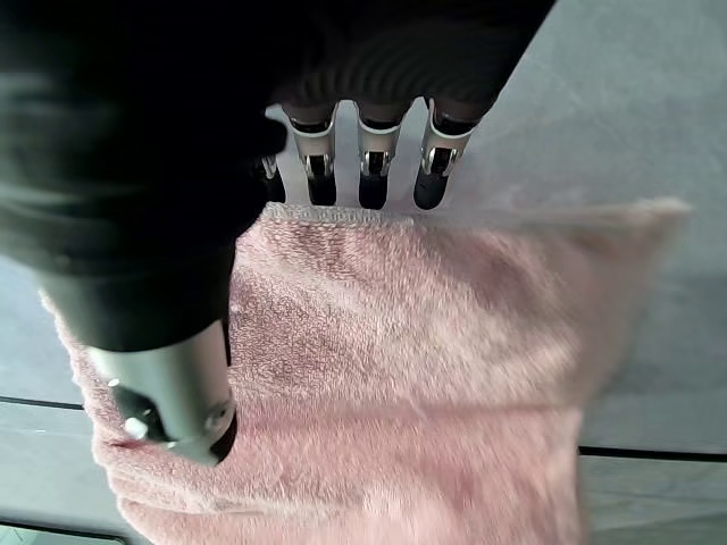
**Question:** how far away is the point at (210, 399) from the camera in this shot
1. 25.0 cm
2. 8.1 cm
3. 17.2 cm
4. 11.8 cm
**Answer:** 2.

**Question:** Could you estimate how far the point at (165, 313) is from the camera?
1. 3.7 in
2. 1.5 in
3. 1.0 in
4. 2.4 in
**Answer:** 4.

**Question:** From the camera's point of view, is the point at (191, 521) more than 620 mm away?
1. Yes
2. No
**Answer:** 2.

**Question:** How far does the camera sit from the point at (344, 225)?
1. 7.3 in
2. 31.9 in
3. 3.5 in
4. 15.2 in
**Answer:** 1.

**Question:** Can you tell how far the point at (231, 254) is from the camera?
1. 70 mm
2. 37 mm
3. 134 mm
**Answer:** 1.

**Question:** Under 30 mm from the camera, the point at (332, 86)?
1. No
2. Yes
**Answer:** 1.

